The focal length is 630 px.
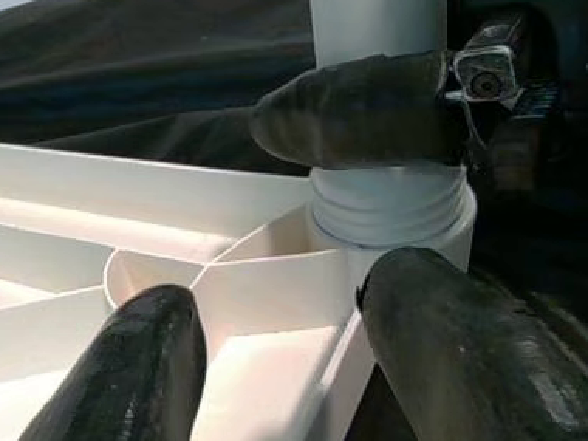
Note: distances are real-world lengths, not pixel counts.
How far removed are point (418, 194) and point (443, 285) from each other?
85 mm

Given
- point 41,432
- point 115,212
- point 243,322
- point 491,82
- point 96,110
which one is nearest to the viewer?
point 41,432

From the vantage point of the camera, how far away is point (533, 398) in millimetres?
63

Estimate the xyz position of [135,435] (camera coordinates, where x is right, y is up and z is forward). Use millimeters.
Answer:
(-16, -22, 62)

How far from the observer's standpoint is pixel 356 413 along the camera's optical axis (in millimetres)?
168

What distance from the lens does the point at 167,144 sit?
293mm

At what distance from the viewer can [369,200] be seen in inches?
6.67

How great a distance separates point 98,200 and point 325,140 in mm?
129

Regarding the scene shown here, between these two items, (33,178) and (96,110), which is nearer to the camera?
(33,178)

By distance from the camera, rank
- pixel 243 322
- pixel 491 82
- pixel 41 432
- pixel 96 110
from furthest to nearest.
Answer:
pixel 96 110 > pixel 243 322 > pixel 491 82 > pixel 41 432

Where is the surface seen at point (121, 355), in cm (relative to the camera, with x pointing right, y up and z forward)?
(-2.0, -1.6, 7.2)

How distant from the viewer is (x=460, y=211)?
180 millimetres

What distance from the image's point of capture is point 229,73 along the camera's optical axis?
1.100 feet

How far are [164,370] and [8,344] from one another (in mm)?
131

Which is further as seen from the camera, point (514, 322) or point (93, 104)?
point (93, 104)

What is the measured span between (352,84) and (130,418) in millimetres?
105

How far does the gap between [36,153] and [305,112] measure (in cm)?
14.4

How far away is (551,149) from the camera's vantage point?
5.69 inches

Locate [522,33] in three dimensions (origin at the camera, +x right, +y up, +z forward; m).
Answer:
(0.046, 0.038, 0.135)

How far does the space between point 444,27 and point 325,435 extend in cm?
10.0

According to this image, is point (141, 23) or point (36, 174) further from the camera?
point (141, 23)

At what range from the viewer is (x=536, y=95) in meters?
0.141

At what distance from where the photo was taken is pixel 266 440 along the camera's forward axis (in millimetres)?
156
